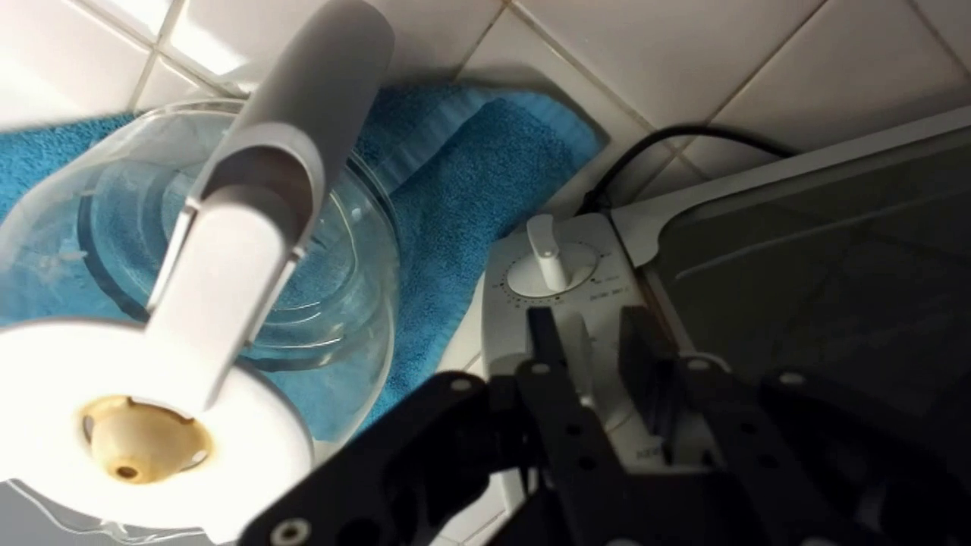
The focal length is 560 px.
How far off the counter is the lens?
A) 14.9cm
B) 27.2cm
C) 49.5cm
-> B)
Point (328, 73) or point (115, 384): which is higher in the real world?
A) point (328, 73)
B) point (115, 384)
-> B)
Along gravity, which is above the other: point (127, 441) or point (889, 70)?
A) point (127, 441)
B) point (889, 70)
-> A)
